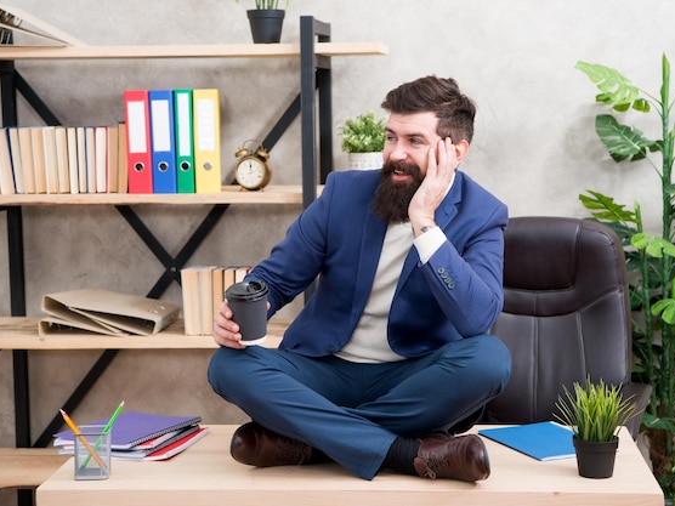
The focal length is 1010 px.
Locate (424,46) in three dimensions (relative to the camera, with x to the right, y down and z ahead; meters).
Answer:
(0.28, -0.66, 3.23)

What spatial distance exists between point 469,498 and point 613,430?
35cm

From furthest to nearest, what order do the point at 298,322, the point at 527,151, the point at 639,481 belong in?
the point at 527,151 → the point at 298,322 → the point at 639,481

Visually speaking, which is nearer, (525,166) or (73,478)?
(73,478)

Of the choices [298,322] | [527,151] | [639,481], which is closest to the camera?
[639,481]

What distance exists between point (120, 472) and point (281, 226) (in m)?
1.29

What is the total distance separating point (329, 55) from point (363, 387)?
44.1 inches

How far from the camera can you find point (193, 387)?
347cm

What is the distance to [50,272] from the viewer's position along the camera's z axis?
3461 millimetres

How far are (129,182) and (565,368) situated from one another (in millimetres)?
1394

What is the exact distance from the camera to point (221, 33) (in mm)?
3307

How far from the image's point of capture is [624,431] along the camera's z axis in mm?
2505

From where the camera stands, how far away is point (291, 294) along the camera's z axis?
260 centimetres

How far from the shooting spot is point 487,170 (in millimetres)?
3280

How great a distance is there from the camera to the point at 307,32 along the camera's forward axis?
2.91m

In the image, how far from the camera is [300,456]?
231cm

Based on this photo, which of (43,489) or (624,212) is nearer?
(43,489)

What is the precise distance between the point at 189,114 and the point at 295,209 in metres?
0.53

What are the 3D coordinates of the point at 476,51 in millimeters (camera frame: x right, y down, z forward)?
(442, -641, 3216)

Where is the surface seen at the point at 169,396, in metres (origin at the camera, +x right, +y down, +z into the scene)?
(-0.57, 0.49, 3.47)

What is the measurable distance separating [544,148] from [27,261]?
1.77 m

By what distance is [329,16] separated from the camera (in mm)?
3255

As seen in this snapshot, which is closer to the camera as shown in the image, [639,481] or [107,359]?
[639,481]
